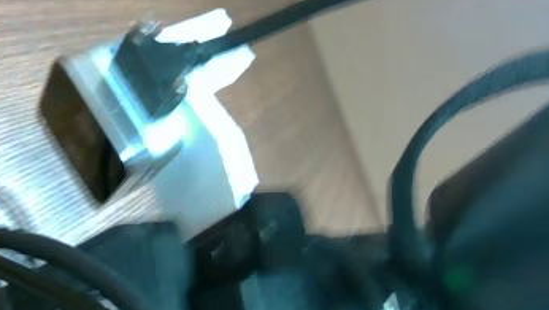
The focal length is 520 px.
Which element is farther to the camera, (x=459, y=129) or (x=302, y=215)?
(x=459, y=129)

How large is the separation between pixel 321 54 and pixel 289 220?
83.2cm

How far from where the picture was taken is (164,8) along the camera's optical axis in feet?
1.359

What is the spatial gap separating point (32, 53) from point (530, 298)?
240 millimetres

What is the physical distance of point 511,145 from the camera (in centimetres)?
14.2

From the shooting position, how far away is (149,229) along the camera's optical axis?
4.87 inches

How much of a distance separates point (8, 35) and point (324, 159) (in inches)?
20.70

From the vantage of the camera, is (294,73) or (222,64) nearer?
(222,64)

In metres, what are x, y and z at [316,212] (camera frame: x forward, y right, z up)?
(0.621, 0.048, -0.069)

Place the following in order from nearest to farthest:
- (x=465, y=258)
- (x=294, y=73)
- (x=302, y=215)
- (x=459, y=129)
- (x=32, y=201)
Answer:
(x=302, y=215)
(x=465, y=258)
(x=32, y=201)
(x=294, y=73)
(x=459, y=129)

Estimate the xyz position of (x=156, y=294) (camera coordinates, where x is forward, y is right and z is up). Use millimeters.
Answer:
(117, -28, -33)

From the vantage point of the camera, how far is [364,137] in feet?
3.087

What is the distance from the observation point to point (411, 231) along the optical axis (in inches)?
6.23

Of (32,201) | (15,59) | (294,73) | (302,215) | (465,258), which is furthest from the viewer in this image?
(294,73)

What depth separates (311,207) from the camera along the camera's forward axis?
1.987ft

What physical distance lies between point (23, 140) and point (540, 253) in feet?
0.683

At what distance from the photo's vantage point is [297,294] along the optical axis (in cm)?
11.0

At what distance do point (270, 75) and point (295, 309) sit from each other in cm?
52.8

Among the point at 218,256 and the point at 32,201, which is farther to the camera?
the point at 32,201

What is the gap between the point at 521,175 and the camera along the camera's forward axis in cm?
13.4

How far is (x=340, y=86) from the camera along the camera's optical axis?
929 mm

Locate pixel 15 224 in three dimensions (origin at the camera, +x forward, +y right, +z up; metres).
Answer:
(0.208, -0.112, -0.030)
